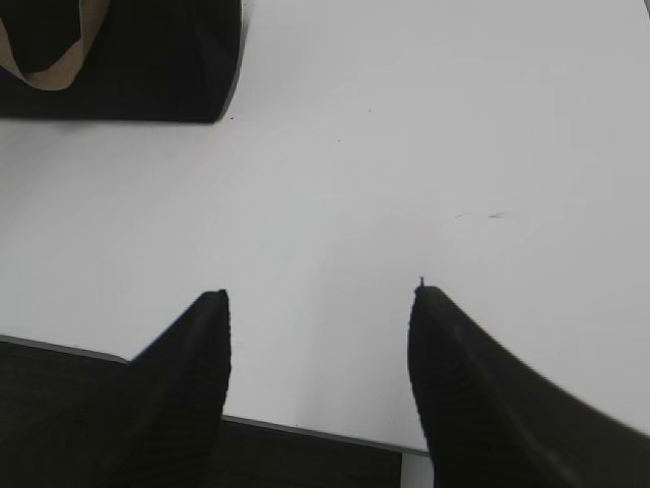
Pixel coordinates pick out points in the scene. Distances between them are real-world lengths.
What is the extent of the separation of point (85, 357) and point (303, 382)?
142 mm

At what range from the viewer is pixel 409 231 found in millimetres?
372

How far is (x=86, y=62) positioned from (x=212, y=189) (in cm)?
13.4

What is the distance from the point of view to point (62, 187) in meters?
0.397

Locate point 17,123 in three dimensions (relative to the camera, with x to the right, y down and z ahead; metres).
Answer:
(-0.268, -0.088, 0.435)

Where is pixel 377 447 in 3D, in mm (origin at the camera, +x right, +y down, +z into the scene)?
(30, 133, 299)

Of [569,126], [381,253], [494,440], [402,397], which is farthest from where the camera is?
[569,126]

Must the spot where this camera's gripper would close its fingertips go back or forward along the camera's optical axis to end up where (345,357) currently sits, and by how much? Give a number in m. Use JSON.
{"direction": "forward", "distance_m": 0.200}

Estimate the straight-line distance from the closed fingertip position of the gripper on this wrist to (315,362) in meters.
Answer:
0.208

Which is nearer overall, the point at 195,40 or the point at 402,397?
the point at 402,397

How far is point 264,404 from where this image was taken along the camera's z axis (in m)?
0.306

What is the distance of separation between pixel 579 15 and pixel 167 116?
41.7cm

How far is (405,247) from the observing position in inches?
14.35

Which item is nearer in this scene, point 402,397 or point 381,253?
point 402,397

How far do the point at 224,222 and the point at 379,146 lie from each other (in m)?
0.142

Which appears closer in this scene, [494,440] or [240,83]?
[494,440]

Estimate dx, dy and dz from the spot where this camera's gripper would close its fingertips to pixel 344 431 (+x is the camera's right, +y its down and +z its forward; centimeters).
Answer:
(1.2, 9.6, 17.5)

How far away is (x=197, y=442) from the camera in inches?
3.64

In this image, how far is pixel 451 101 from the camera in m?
0.446

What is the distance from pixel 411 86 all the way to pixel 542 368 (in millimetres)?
264

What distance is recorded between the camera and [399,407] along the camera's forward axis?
0.999 ft

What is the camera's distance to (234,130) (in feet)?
1.408

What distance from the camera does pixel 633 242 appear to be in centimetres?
36.6

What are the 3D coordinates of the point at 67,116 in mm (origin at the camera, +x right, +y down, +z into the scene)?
(-223, -93, 431)

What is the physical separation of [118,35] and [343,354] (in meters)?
0.278

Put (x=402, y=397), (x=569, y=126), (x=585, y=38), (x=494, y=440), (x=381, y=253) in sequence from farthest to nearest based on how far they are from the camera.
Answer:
(x=585, y=38) → (x=569, y=126) → (x=381, y=253) → (x=402, y=397) → (x=494, y=440)

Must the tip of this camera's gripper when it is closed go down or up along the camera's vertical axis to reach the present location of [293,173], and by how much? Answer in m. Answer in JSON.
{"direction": "up", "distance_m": 0.068}
